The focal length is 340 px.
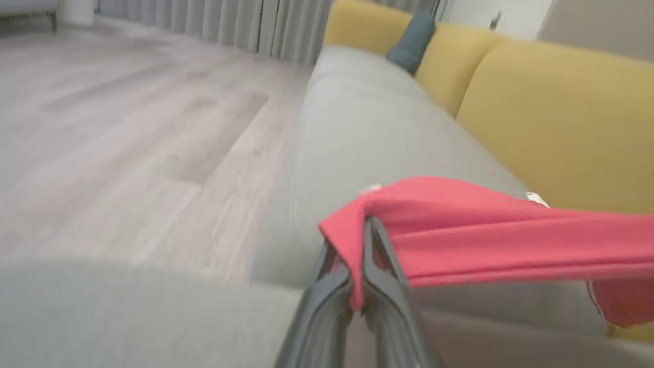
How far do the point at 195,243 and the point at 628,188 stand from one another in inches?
36.91

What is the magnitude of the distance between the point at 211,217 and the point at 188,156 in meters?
0.389

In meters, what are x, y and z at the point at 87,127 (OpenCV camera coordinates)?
(-0.874, -0.204, 1.298)

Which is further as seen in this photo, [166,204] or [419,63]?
[419,63]

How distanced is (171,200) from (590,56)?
118.3 centimetres

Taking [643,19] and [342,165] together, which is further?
[643,19]

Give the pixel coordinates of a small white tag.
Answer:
(536, 199)

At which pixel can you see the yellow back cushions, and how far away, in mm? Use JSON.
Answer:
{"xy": [606, 120], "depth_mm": 640}

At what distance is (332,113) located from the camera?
858mm

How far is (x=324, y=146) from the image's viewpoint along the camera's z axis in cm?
67.3

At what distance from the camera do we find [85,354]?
22.6cm

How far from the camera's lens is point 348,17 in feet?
7.909

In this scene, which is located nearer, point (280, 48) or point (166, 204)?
point (166, 204)

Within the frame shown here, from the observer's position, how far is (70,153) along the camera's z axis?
1.130 metres

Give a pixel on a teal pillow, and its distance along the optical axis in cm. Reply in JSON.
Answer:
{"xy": [411, 39], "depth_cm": 211.3}

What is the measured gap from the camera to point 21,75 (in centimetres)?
161.3

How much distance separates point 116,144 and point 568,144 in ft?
4.508

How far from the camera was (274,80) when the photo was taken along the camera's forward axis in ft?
8.441

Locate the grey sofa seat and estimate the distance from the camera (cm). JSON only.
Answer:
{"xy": [361, 120], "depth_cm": 84.7}

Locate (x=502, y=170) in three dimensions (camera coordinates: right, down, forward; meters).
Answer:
(0.404, -0.032, 0.764)

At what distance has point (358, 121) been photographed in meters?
0.831

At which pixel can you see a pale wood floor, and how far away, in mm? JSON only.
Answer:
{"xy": [82, 127], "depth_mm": 1301}

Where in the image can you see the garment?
(522,245)
